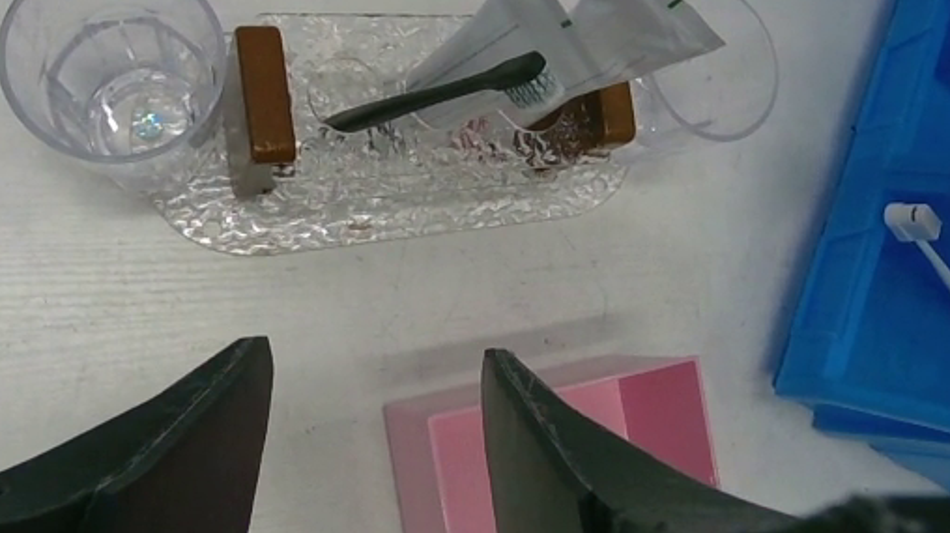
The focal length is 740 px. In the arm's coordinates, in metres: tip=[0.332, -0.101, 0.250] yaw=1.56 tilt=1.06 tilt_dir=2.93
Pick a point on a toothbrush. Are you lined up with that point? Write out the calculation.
Toothbrush: pixel (911, 221)
Spot straight below the gripper: (239, 372)
Error right in the image ≈ 0.378 m
Error up in the image ≈ 0.092 m
Image right, in the arm's axes = (cos(yaw), sin(yaw)) = (cos(1.56), sin(1.56)) = (0.011, 1.000)
Image up, in the arm's axes = (-sin(yaw), cos(yaw)) = (-1.000, 0.011)
Move = error right × image right + error up × image up = 0.378 × (0.011, 1.000) + 0.092 × (-1.000, 0.011) = (-0.088, 0.379) m
New position = tip + move = (0.332, -0.101) + (-0.088, 0.379) = (0.244, 0.278) m
Distance to move = √((-0.088)² + 0.379²) = 0.389 m
Lined up (within 0.02 m)? 0.389 ≥ 0.02, so no
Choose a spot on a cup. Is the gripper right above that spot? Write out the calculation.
Cup: pixel (113, 51)
Spot straight below the gripper: (239, 372)
Error right in the image ≈ -0.069 m
Error up in the image ≈ 0.148 m
Image right, in the arm's axes = (cos(yaw), sin(yaw)) = (cos(1.56), sin(1.56)) = (0.011, 1.000)
Image up, in the arm's axes = (-sin(yaw), cos(yaw)) = (-1.000, 0.011)
Move = error right × image right + error up × image up = -0.069 × (0.011, 1.000) + 0.148 × (-1.000, 0.011) = (-0.149, -0.067) m
New position = tip + move = (0.332, -0.101) + (-0.149, -0.067) = (0.183, -0.168) m
Distance to move = √((-0.149)² + (-0.067)²) = 0.163 m
Lined up (within 0.02 m)? 0.163 ≥ 0.02, so no
